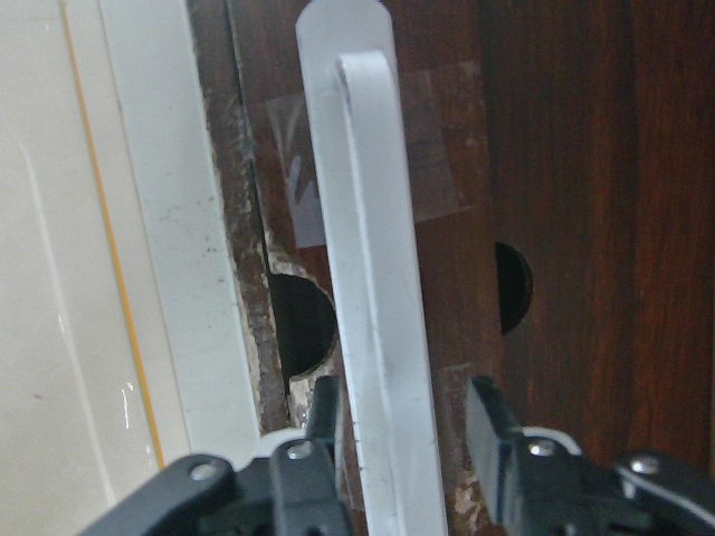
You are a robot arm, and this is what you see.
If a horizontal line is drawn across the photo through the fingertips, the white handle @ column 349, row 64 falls above it.
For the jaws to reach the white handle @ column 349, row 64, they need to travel 2 centimeters to the left, 10 centimeters up and 1 centimeter forward.
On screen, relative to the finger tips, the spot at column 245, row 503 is lower.
